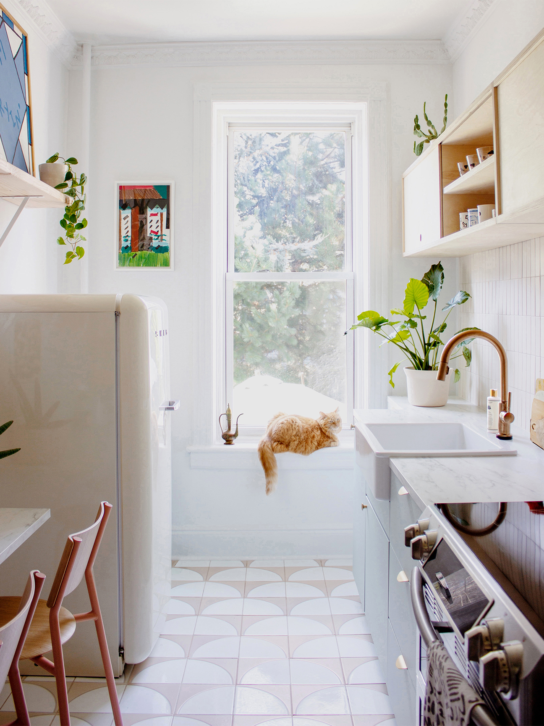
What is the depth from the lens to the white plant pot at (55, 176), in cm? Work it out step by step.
Edges: (38, 168), (68, 168)
Actual size parallel to the image plane ≈ 13.1 cm
Apparent size = 68 - 38 = 30 px
Focal length ≈ 510 px
Depth = focal length * actual size / apparent size = 510 * 13.1 / 30 = 222.7 cm
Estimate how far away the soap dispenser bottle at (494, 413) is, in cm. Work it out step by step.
Edges: (493, 389), (493, 432)
Actual size parallel to the image plane ≈ 16.2 cm
Apparent size = 432 - 389 = 43 px
Depth = focal length * actual size / apparent size = 510 * 16.2 / 43 = 192.1 cm
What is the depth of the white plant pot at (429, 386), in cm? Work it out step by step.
Edges: (407, 386), (449, 386)
Actual size parallel to the image plane ≈ 19.8 cm
Apparent size = 449 - 407 = 42 px
Depth = focal length * actual size / apparent size = 510 * 19.8 / 42 = 240.4 cm
